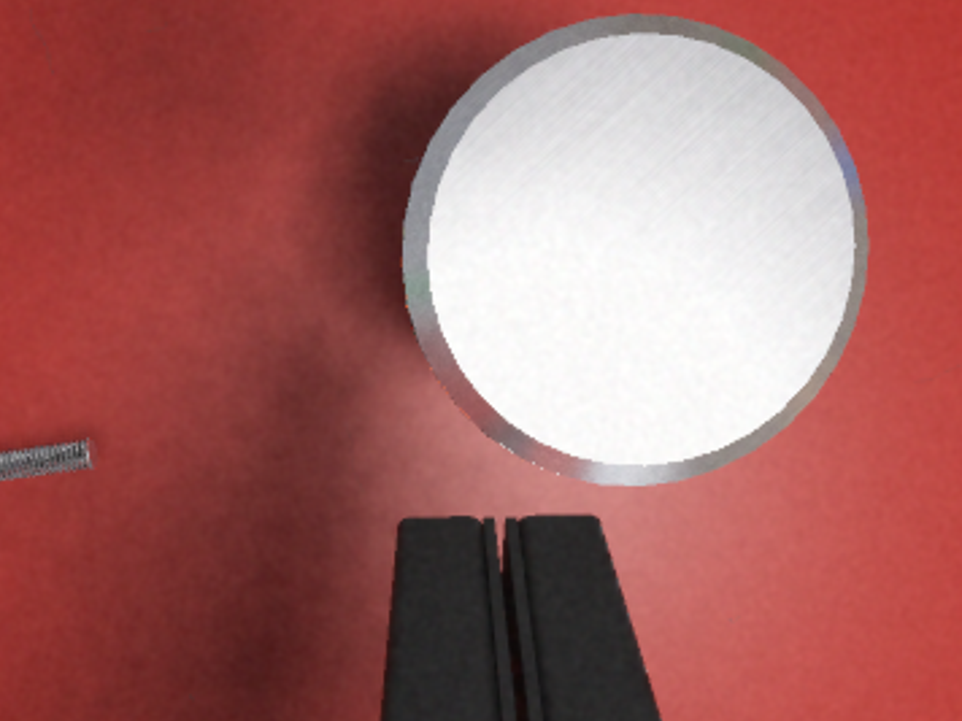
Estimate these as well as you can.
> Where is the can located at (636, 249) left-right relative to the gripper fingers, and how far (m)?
0.026 to the right
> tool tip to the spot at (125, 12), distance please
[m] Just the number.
0.207
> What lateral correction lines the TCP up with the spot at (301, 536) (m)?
0.037 to the left
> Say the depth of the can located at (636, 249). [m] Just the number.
0.156
